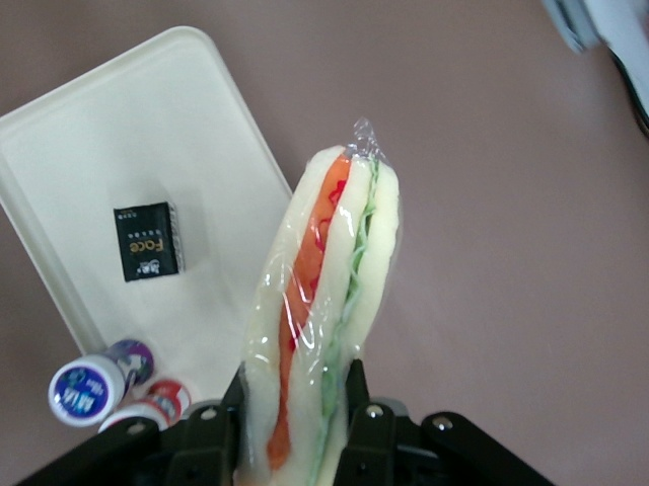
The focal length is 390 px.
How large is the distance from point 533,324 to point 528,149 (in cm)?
18.7

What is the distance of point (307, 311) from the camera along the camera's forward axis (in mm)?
144

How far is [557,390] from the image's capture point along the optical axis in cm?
41.5

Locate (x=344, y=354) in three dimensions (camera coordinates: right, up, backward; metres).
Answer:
(0.006, -0.041, -0.144)

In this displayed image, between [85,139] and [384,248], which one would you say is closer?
[384,248]

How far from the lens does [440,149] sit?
41.2 centimetres

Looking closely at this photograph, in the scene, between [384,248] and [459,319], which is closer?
[384,248]

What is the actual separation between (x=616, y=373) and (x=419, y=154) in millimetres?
317

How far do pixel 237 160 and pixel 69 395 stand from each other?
260mm

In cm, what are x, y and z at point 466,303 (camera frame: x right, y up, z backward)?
(14.6, -6.3, -41.3)

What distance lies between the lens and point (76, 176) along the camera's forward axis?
0.403m

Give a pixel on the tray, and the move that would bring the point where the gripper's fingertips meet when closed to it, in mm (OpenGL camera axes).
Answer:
(122, 142), offset (-205, 159, -249)

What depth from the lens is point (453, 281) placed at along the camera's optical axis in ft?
1.354

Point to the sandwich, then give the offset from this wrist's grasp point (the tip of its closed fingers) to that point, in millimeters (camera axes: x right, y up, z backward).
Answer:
(322, 304), offset (7, 31, 11)

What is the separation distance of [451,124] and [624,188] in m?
0.199

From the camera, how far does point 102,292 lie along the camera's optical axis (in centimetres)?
40.4

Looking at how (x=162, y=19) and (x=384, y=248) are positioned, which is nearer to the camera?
(x=384, y=248)

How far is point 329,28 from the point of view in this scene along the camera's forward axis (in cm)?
40.9

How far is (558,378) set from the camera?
0.415 meters
